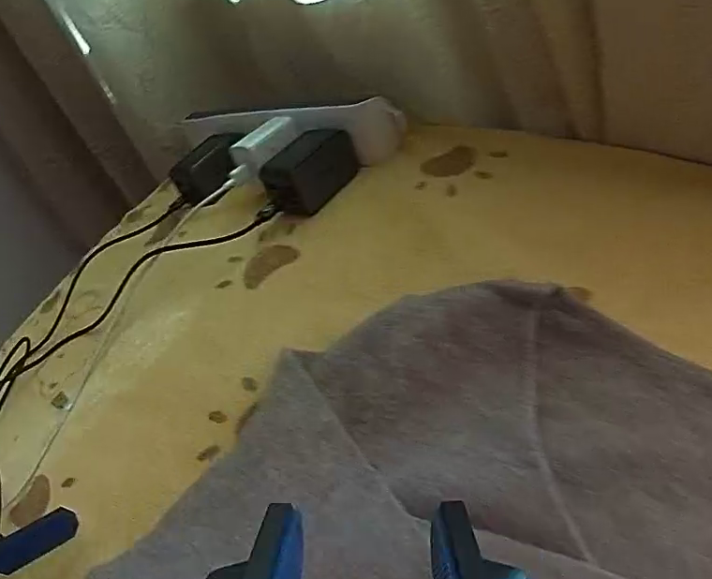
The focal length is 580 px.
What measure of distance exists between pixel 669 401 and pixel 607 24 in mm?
206

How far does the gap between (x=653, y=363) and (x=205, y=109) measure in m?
0.56

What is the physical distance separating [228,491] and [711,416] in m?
0.21

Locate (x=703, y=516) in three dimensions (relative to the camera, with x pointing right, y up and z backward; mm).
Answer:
(128, -79, -172)

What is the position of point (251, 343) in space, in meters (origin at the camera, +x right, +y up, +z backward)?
(-0.064, -0.032, -0.348)

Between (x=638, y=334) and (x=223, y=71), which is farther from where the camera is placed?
(x=223, y=71)

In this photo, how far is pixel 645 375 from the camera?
22.6 centimetres

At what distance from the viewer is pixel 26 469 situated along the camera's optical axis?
0.35 meters

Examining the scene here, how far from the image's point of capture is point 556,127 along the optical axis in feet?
1.26

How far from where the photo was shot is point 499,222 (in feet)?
1.12

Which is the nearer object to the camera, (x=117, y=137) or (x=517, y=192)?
(x=517, y=192)

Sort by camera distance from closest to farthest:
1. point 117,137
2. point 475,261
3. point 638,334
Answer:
point 638,334, point 475,261, point 117,137

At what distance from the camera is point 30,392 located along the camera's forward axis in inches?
16.56

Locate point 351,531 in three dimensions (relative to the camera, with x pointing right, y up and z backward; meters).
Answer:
(-0.002, -0.096, -0.217)

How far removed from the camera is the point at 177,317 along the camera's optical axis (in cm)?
40.2

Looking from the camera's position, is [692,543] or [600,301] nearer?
[692,543]

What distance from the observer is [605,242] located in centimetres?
29.8

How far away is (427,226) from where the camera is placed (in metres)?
0.37

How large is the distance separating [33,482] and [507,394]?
0.31 meters

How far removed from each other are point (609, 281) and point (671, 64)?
130 millimetres

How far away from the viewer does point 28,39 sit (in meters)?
0.63

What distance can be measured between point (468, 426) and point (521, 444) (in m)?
0.03

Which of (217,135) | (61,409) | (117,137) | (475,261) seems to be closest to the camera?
(475,261)
